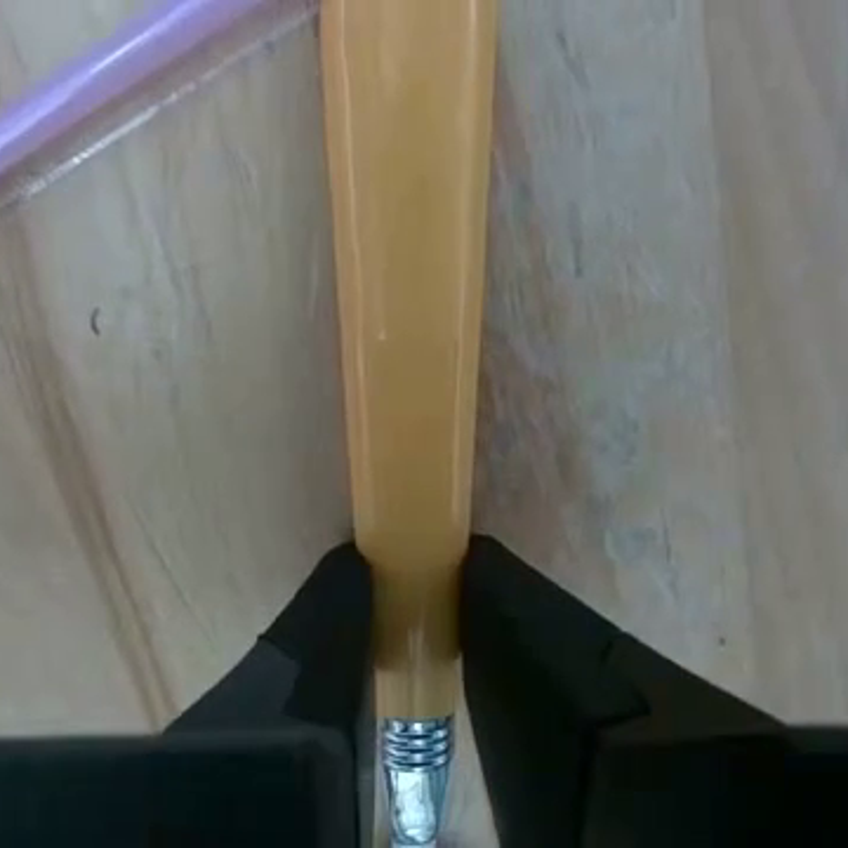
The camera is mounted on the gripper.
[request] The purple straw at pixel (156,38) sits on which side of the fingers, left or right?
[reply] left
[request] In the wrist cam view, is the purple straw up or down from where the gripper points, and by how much? Measure in millimetres.
[reply] up 67 millimeters
[request] For the fingers to point straight at the yellow handle, how much horizontal and vertical travel is needed? Measure in millimetres.
[reply] left 3 millimeters, up 65 millimeters
